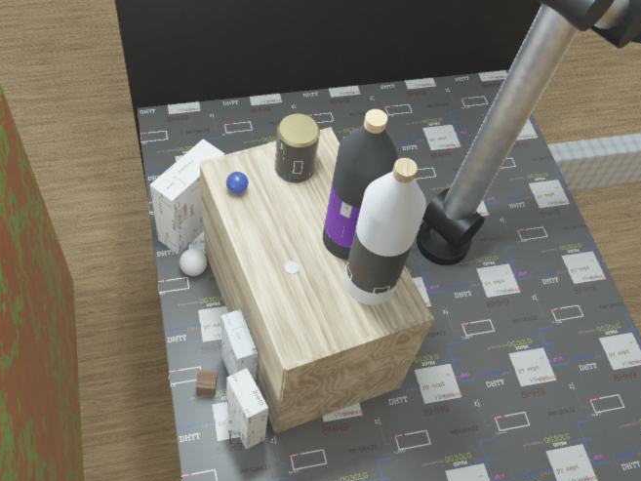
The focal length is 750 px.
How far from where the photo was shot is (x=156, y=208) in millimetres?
1493

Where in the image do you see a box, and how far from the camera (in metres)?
(181, 198), 1.451 metres

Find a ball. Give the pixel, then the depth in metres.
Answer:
[237,182], 1.286 metres

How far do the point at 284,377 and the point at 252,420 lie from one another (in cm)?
13.5

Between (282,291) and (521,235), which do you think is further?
(521,235)

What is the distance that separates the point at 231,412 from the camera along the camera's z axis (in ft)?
4.496

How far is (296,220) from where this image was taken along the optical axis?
51.14 inches

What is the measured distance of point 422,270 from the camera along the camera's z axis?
1.630 metres

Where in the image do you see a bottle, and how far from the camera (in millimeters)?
[384,234], 1049 millimeters

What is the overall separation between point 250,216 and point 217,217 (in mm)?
72

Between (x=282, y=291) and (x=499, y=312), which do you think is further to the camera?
(x=499, y=312)

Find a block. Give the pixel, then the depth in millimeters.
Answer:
(206,381), 1409 millimeters

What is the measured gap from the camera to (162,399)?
2.253 meters

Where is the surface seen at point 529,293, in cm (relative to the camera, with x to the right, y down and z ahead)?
(45.0, 11.3, 162.6)

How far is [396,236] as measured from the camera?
1.050 meters

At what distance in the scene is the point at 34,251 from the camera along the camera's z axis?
181.1cm

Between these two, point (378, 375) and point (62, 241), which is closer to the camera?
point (378, 375)

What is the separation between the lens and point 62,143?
8.948ft

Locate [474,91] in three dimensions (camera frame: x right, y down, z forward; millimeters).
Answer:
(397, -385, 1935)

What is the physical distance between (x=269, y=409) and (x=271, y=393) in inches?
3.21

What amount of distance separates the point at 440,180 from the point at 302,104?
1.283ft
